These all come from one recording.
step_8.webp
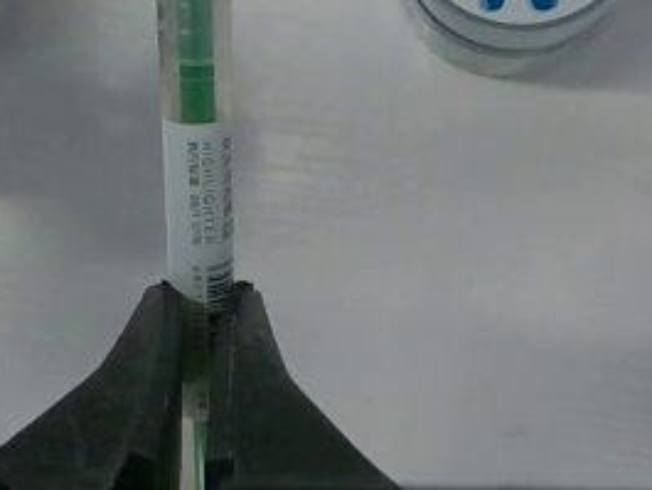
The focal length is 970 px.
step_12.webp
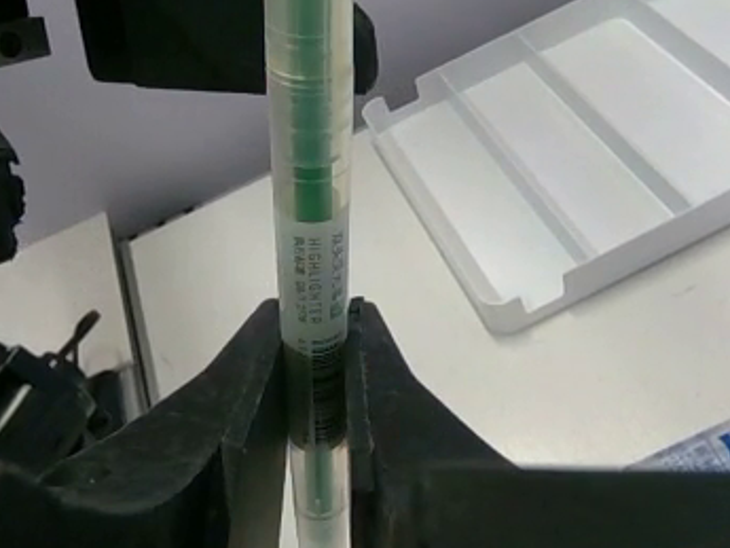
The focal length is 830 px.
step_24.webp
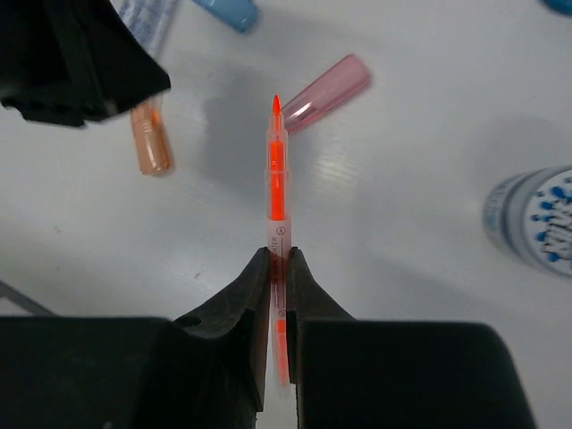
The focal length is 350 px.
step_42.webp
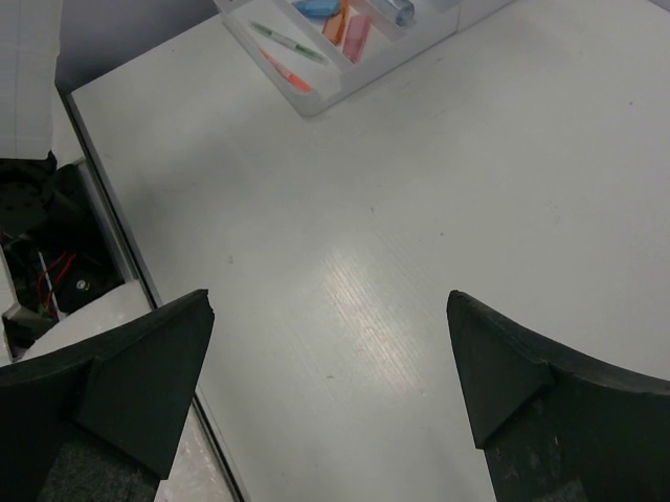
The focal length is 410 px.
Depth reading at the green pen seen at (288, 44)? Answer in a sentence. From the lens, the green pen seen at (288, 44) is about 0.563 metres away.
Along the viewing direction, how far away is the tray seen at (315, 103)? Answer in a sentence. The z-distance from the camera to the tray seen at (315, 103) is 0.494 metres.
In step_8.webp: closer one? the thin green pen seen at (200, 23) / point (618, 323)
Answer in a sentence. Comparing the thin green pen seen at (200, 23) with point (618, 323), the nearer to the camera is the thin green pen seen at (200, 23).
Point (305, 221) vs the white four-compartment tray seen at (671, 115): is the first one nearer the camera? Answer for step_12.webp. yes
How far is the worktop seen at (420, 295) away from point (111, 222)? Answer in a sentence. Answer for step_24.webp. Measured point to point, the worktop seen at (420, 295) and point (111, 222) are 0.290 metres apart.
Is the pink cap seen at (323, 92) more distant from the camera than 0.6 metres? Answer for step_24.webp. no
